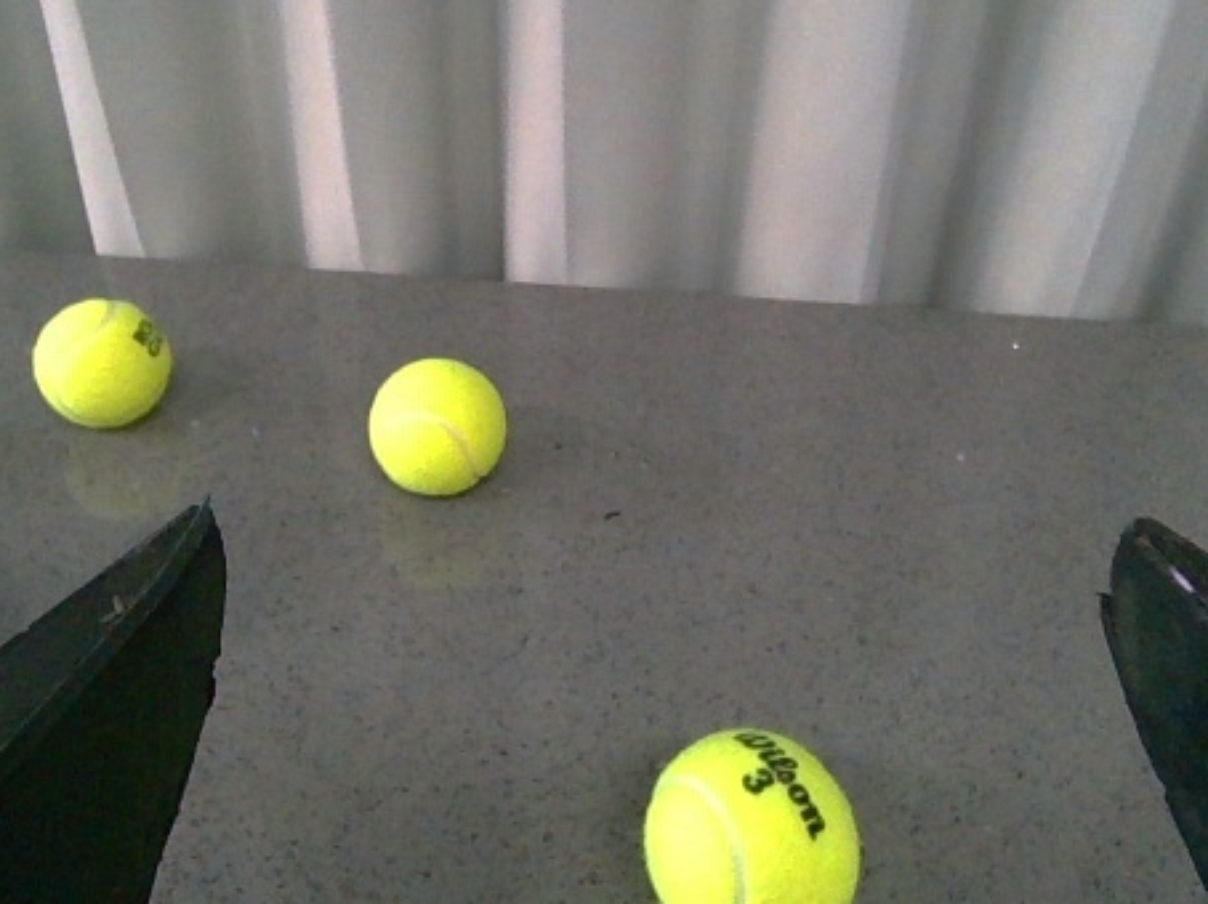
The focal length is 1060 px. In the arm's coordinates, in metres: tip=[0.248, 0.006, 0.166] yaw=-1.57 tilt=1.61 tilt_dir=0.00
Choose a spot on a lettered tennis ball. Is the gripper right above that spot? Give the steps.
Lettered tennis ball: pixel (754, 849)
Going straight down, the gripper lands: below the image
Gap right in the image ~ 0.043 m
Gap up in the image ~ 0.117 m
Image right, in the arm's axes = (cos(yaw), sin(yaw)) = (cos(-1.57), sin(-1.57)) = (0.001, -1.000)
Image up, in the arm's axes = (-sin(yaw), cos(yaw)) = (1.000, 0.001)
Move = gap right * image right + gap up * image up = 0.043 * (0.001, -1.000) + 0.117 * (1.000, 0.001) = (0.117, -0.043) m
New position = tip + move = (0.248, 0.006) + (0.117, -0.043) = (0.365, -0.037) m
Distance to move = sqrt(0.117**2 + (-0.043)**2) = 0.125 m
Lined up (within 0.02 m)? 0.125 >= 0.02, so no
